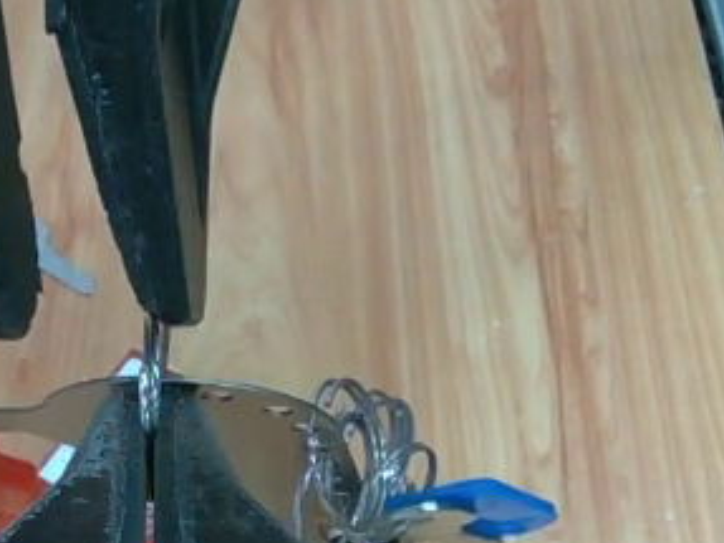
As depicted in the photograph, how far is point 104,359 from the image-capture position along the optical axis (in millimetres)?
400

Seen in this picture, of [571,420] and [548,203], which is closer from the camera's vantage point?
[571,420]

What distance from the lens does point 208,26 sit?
0.14 meters

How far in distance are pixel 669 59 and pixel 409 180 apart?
10.9 cm

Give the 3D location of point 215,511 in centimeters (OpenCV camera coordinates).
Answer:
(-1.4, 2.2, 10.1)

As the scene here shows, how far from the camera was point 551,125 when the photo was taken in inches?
17.07

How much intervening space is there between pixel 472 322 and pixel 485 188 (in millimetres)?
57

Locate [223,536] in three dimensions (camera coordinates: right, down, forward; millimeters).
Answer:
(-12, 23, 94)

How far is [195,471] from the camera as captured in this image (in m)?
0.11

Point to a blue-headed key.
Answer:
(475, 506)

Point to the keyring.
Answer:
(155, 359)

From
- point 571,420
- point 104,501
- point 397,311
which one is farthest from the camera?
point 397,311

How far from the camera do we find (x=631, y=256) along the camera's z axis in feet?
1.31

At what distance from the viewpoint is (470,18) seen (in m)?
0.47

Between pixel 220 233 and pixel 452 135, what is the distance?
0.320ft

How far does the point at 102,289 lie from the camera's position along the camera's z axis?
0.42 m

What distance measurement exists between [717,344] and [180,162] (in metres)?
0.29

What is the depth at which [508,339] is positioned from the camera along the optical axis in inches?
15.29

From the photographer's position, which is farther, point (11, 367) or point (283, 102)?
point (283, 102)
